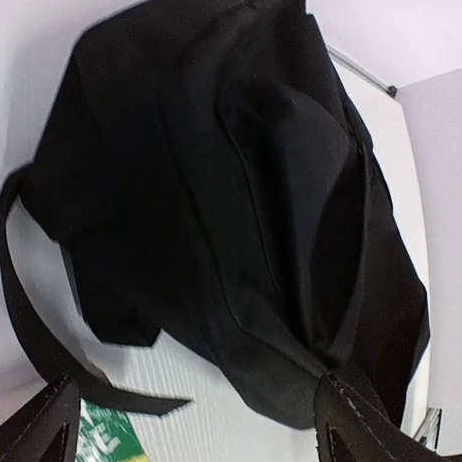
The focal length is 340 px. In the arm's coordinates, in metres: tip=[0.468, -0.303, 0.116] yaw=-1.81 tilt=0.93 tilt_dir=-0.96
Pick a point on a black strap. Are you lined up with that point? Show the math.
Black strap: pixel (19, 303)
Where the gripper would land if it went straight down: (76, 342)
Error right in the image ≈ -0.035 m
Error up in the image ≈ 0.022 m
Image right, in the arm's axes = (cos(yaw), sin(yaw)) = (cos(-1.81), sin(-1.81)) = (-0.237, -0.972)
Image up, in the arm's axes = (-sin(yaw), cos(yaw)) = (0.972, -0.237)
Move = error right * image right + error up * image up = -0.035 * (-0.237, -0.972) + 0.022 * (0.972, -0.237) = (0.030, 0.029) m
New position = tip + move = (0.468, -0.303) + (0.030, 0.029) = (0.498, -0.274) m
Distance to move = sqrt(0.030^2 + 0.029^2) = 0.042 m
Lined up (within 0.02 m)? 0.042 >= 0.02, so no
